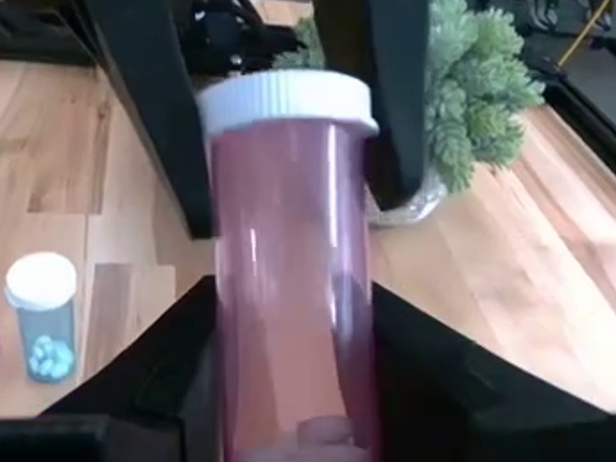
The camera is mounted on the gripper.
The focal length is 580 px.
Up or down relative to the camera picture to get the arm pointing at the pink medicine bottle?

up

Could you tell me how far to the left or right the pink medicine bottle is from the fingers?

left: 0.3 cm

